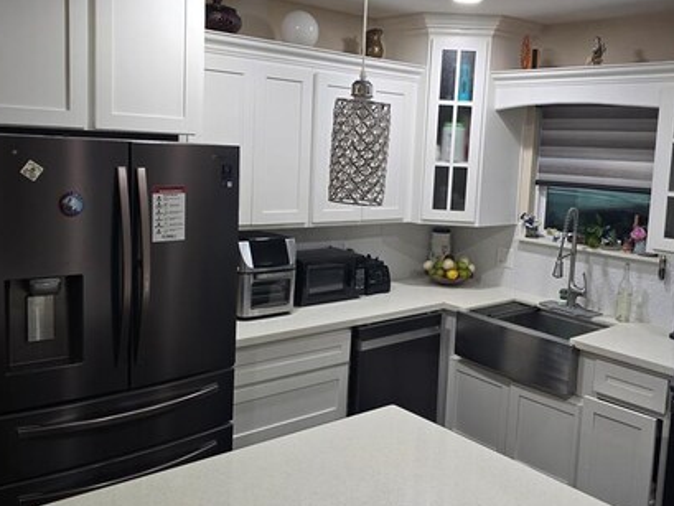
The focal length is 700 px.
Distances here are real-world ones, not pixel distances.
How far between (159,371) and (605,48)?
2685mm

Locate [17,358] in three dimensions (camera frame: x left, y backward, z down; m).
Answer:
(0.99, -2.28, 0.33)

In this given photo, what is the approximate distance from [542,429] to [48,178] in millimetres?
2359

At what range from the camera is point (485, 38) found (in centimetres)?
367

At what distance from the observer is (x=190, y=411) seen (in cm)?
268

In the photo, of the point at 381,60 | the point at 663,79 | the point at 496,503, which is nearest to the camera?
the point at 496,503

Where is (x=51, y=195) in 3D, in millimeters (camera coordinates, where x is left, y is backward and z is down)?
(873, -2245, -179)

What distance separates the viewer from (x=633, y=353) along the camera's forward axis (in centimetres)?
283

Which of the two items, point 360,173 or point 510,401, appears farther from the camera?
point 510,401

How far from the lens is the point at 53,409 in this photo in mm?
2347

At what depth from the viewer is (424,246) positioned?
4.41 meters

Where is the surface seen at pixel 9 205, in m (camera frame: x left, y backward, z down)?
(0.97, -2.18, -0.14)

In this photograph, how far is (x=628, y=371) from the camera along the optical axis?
285cm

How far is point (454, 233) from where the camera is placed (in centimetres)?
438

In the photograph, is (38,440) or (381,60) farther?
(381,60)

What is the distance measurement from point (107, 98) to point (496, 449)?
7.79 ft

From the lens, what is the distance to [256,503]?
1599 millimetres

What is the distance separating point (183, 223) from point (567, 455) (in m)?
1.99

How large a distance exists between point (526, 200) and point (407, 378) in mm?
1285

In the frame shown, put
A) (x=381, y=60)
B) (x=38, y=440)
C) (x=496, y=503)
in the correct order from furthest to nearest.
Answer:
(x=381, y=60) → (x=38, y=440) → (x=496, y=503)

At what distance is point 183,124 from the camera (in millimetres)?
2814

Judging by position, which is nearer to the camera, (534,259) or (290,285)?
(290,285)

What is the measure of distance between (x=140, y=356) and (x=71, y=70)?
101 cm
